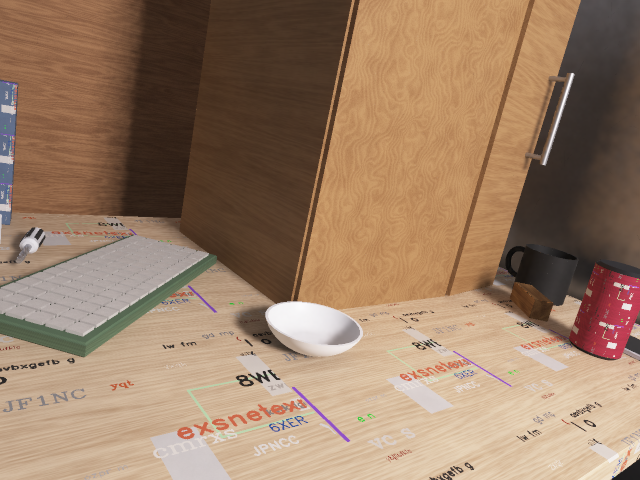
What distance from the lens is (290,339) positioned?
46.9 centimetres

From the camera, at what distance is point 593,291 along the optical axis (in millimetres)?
653

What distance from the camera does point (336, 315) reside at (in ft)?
1.81

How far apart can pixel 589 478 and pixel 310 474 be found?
23.8cm

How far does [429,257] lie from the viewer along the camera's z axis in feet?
2.35

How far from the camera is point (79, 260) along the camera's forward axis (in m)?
0.57

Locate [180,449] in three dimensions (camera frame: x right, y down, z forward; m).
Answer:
(-0.094, 0.141, 0.332)

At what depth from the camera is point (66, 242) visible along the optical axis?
663 millimetres

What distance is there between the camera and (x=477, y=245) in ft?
2.58

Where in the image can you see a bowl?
(313, 328)

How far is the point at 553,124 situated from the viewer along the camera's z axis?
0.77m

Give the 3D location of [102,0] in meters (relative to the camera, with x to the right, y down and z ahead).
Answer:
(-0.401, -0.441, 0.909)

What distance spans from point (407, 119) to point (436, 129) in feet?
0.19

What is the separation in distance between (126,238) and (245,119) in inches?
9.07

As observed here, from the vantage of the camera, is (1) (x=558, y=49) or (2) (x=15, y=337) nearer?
(2) (x=15, y=337)

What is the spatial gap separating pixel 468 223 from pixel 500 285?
0.22m

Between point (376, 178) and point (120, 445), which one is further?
point (376, 178)

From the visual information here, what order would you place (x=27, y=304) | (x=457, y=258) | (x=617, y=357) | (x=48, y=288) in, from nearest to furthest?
1. (x=27, y=304)
2. (x=48, y=288)
3. (x=617, y=357)
4. (x=457, y=258)

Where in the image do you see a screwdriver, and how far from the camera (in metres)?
[30, 243], 0.592 metres
